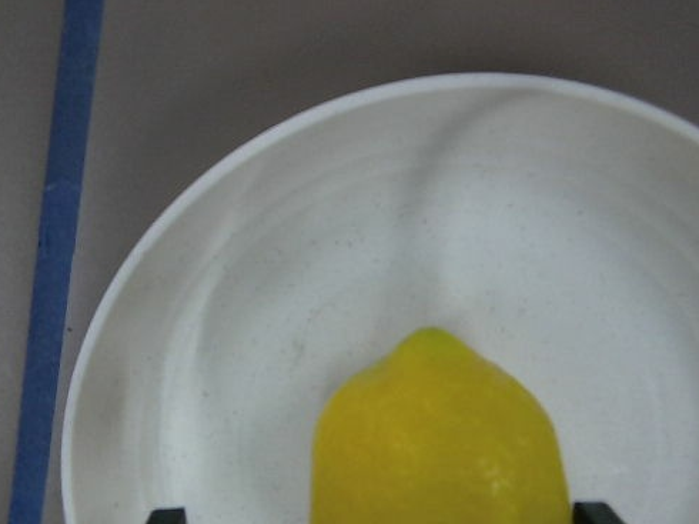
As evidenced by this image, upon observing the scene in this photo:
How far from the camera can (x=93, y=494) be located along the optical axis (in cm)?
16.4

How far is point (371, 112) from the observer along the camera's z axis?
14.9cm

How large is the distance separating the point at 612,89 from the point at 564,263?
4.5cm

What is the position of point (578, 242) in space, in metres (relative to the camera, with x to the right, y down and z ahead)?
(0.058, -0.005, 0.171)

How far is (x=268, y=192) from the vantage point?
6.25 inches

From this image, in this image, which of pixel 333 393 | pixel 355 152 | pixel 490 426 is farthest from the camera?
pixel 333 393

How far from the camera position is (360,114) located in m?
0.149

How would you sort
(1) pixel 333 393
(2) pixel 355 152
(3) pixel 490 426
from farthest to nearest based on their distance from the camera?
1. (1) pixel 333 393
2. (2) pixel 355 152
3. (3) pixel 490 426

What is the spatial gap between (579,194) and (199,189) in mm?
92

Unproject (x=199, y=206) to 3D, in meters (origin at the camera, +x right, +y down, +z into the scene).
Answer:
(-0.034, -0.013, 0.150)

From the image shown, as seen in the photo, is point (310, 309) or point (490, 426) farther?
point (310, 309)

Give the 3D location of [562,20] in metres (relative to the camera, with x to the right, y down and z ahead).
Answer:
(0.053, -0.059, 0.168)

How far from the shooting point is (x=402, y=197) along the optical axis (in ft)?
0.554

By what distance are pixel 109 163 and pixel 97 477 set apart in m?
0.081

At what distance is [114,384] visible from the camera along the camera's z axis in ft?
0.534

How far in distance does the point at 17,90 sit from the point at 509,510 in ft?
0.511

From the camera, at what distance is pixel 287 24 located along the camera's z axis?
168mm

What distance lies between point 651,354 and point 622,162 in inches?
2.10

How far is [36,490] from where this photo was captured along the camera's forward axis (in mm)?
188

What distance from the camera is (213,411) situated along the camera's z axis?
178 mm

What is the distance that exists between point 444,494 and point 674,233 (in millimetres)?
88

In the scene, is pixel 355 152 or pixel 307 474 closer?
pixel 355 152
